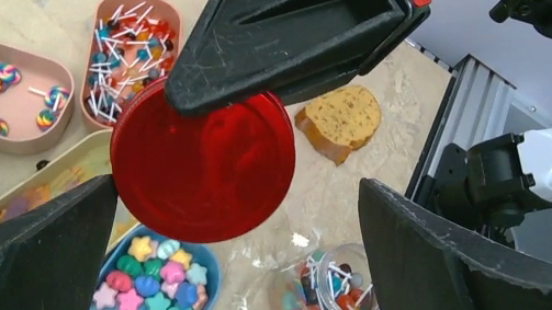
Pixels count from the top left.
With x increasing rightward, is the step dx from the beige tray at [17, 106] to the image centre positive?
yes
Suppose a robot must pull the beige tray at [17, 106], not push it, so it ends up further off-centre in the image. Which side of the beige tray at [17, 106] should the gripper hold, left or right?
left
